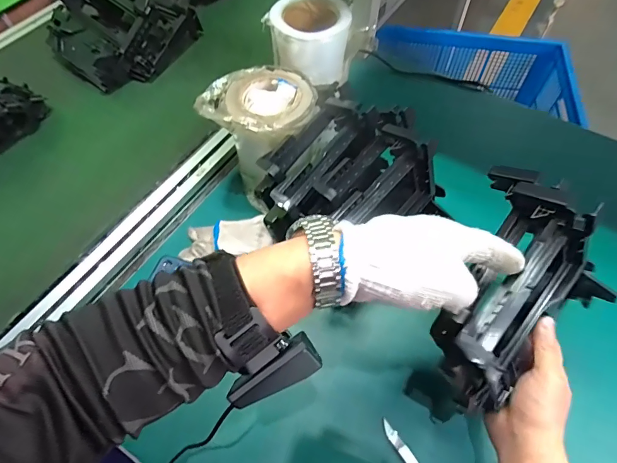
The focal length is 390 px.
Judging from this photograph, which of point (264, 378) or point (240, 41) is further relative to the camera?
point (240, 41)

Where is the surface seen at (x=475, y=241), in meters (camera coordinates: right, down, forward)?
(0.130, 0.008, 0.299)

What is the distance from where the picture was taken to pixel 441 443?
0.443 m

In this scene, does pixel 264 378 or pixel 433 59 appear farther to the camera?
pixel 433 59

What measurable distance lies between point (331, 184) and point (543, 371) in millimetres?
283

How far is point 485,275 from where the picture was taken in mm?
363

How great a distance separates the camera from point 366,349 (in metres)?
0.495

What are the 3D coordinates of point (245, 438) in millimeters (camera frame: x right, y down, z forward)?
(-73, 240, 451)

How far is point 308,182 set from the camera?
17.79 inches

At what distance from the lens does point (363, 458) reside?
0.432 m

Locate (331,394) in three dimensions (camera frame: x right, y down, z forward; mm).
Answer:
(28, 196, 464)

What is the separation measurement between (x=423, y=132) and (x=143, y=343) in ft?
2.079

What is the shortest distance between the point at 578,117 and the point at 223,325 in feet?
4.212

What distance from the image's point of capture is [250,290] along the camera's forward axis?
25.6cm

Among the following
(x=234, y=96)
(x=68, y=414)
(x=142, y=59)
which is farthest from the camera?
(x=142, y=59)

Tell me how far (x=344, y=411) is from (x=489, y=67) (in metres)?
1.364

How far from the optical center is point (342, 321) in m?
0.514

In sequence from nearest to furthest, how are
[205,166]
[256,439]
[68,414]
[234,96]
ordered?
[68,414] < [256,439] < [234,96] < [205,166]

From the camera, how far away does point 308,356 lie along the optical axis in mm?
286

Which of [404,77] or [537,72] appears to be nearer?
[404,77]

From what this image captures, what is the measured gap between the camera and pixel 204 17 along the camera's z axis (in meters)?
0.825

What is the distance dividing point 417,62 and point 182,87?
99.0cm

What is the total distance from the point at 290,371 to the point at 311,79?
40.8 centimetres
